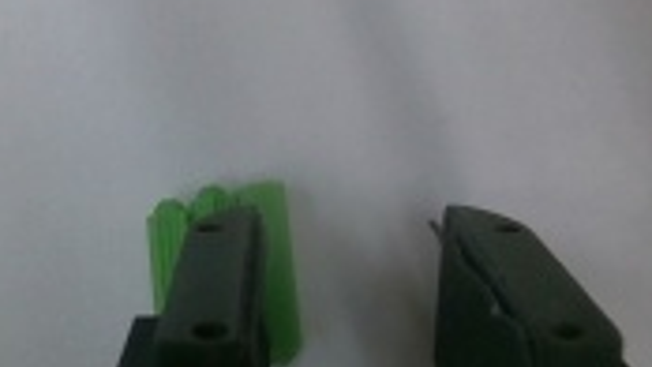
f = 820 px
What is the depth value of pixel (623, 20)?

12.1 centimeters

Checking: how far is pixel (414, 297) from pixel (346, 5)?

4.4 centimeters

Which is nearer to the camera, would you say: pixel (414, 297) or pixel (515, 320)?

Pixel (515, 320)

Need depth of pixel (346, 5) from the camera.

12.1 centimeters

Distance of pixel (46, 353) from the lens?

11.7 centimeters

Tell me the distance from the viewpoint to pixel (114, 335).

11.7 centimeters

